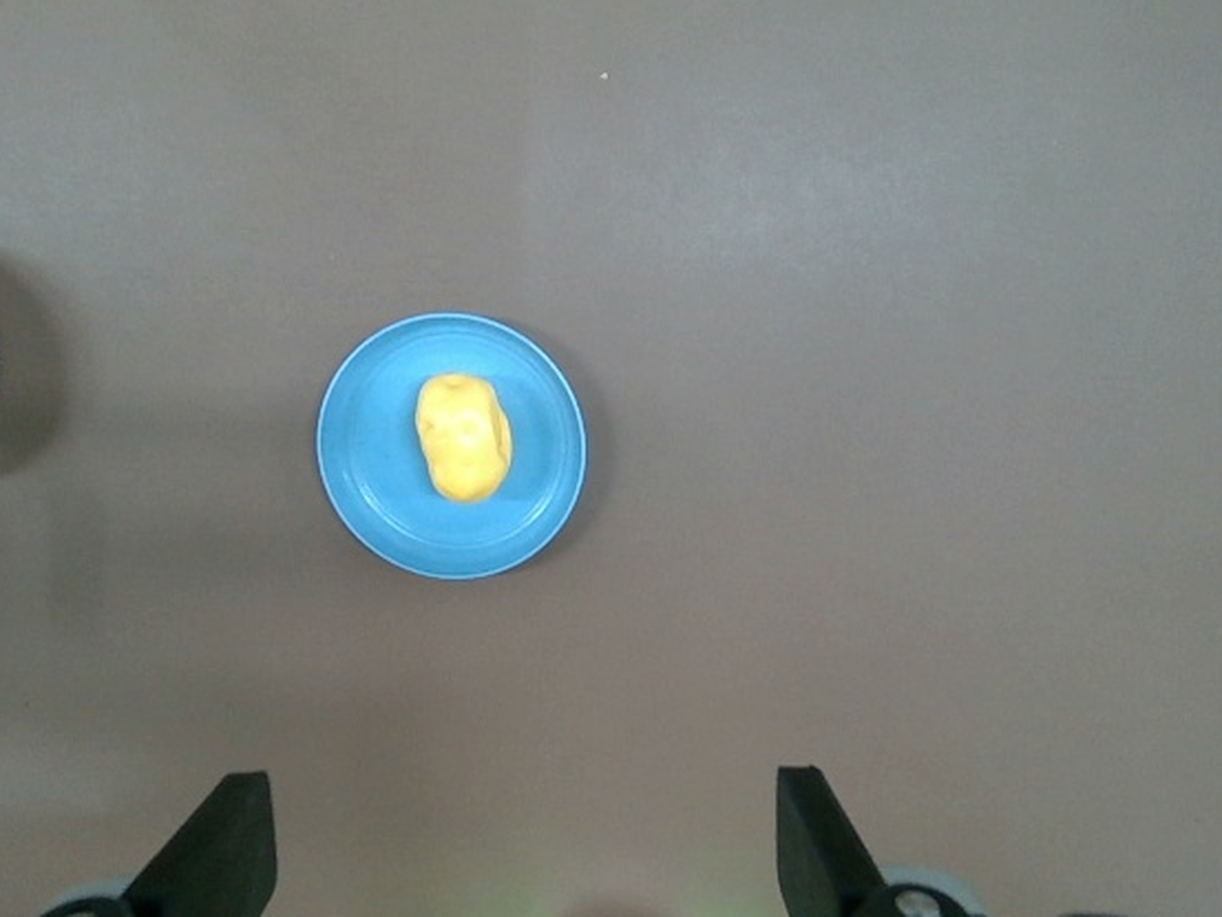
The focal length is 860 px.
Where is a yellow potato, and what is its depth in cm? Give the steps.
Pixel: (460, 423)
Edges: (448, 374), (483, 497)
Span in the image = √((483 - 448)² + (497 - 374)²) = 128 px
Actual span ≈ 9.0 cm
Distance = focal length · actual span / span in the image = 860 · 9.0 / 128 = 60.5 cm
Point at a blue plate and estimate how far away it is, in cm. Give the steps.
Pixel: (383, 491)
Edges: (319, 446), (584, 446)
Span in the image = 584 - 319 = 265 px
Actual span ≈ 19.7 cm
Distance = focal length · actual span / span in the image = 860 · 19.7 / 265 = 63.9 cm
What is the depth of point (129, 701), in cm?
70.9
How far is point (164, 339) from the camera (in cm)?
64.2
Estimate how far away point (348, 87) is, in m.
0.60
